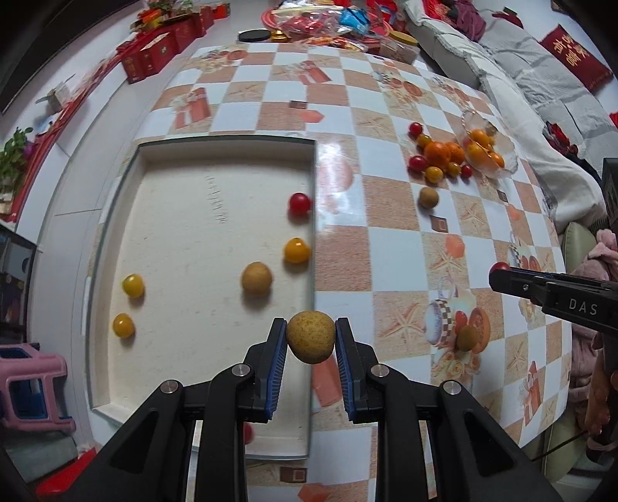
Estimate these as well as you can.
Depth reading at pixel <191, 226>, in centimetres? 21.2
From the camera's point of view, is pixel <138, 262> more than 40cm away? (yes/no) no
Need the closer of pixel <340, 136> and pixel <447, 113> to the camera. pixel <340, 136>
